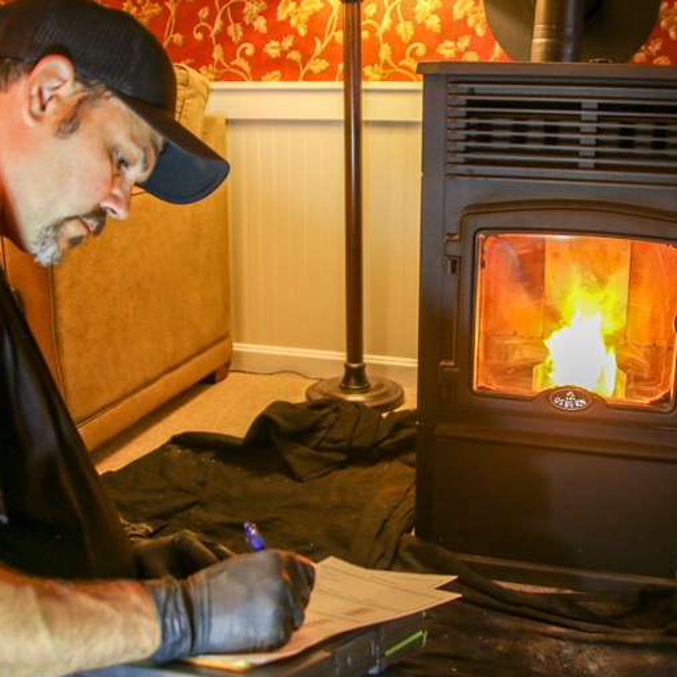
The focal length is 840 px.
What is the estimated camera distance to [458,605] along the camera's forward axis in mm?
1653

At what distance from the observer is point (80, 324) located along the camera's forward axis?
7.01 ft

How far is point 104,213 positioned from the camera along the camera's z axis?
3.09 feet

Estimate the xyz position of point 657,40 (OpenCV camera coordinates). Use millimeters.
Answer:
(877, -819, 2354)

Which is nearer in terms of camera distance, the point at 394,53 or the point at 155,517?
the point at 155,517

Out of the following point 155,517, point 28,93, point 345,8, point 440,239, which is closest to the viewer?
point 28,93

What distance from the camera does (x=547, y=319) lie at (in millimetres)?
1693

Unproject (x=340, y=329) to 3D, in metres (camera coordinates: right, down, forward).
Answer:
(0.01, -0.03, 2.95)

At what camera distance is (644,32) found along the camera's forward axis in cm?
183

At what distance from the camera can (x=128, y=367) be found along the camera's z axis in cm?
235

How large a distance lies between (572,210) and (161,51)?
89cm

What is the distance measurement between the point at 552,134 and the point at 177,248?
1.34 meters

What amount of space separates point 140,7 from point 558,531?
2161mm

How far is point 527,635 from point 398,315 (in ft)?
4.71

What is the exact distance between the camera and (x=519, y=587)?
1754mm

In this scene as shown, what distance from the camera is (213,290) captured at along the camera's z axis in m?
2.82

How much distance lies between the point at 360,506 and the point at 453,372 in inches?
21.2

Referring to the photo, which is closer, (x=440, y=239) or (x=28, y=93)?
(x=28, y=93)

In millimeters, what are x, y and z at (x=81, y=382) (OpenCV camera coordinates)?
(-659, 114, 2156)

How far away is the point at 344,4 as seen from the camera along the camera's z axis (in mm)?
2447

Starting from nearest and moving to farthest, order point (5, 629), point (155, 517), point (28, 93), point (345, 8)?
point (5, 629) < point (28, 93) < point (155, 517) < point (345, 8)

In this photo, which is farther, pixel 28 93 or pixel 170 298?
pixel 170 298

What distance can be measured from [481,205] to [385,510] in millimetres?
806
